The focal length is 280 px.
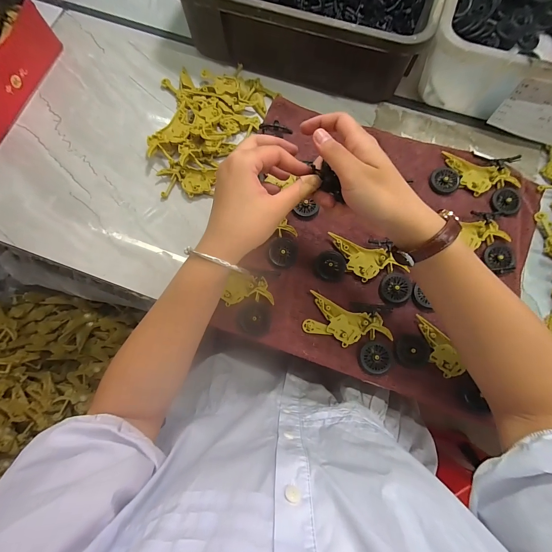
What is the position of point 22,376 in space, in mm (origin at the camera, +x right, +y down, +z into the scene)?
(-494, 196, 545)

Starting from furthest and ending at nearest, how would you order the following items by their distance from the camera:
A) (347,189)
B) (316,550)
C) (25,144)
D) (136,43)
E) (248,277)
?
(136,43) > (25,144) > (248,277) > (347,189) > (316,550)

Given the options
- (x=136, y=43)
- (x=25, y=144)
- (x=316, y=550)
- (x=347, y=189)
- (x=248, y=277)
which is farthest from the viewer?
(x=136, y=43)

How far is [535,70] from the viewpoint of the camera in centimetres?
32.6

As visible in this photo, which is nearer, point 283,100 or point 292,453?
point 292,453

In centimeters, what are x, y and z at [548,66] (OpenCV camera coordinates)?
(31.0, -23.9, 31.9)

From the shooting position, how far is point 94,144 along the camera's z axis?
40.3cm

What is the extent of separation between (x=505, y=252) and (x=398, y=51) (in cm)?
27.7

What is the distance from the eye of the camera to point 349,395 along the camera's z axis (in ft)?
1.21

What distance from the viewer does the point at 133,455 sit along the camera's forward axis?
209mm

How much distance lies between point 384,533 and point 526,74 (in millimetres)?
487

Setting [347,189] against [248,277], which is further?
[248,277]

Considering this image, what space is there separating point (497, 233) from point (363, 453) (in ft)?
1.03

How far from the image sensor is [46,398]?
0.55m

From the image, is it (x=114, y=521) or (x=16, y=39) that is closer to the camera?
(x=114, y=521)

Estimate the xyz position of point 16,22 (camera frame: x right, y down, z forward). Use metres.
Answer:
(-0.345, -0.337, 0.372)

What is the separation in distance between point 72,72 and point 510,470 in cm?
69.8

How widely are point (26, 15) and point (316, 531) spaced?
666mm

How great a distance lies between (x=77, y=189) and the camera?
386 mm

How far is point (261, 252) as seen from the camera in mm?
352

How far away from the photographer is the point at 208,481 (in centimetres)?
20.3

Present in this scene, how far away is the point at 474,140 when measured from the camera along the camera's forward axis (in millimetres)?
412

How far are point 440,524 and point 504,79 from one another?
1.545 ft
